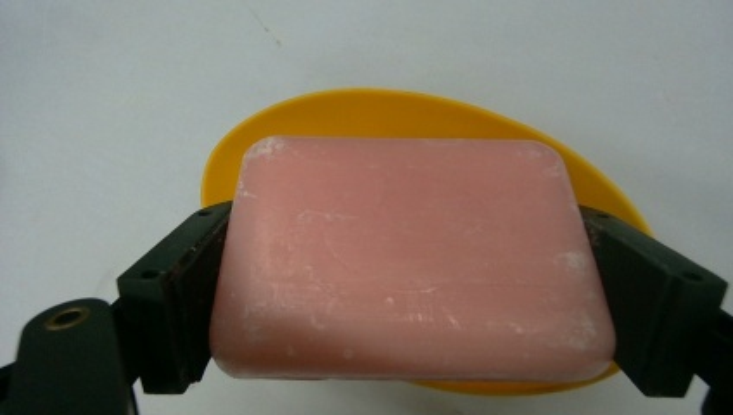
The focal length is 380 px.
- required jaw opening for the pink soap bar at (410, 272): 4.9 cm
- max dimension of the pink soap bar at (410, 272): 7.3 cm
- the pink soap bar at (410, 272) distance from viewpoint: 7.0 cm
